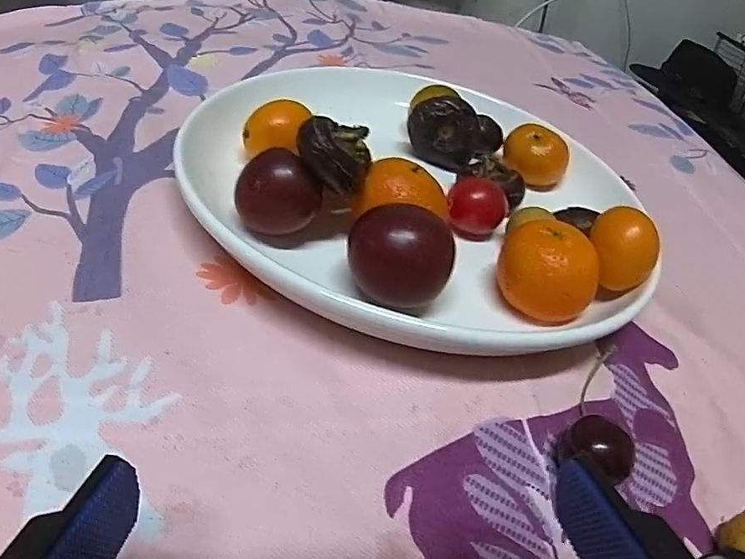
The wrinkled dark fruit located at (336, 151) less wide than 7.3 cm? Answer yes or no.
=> yes
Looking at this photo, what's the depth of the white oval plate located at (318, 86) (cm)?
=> About 32.2 cm.
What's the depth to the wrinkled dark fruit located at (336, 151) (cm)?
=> 19.6 cm or so.
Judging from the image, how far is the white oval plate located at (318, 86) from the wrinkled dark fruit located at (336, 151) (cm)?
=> ~15.6 cm
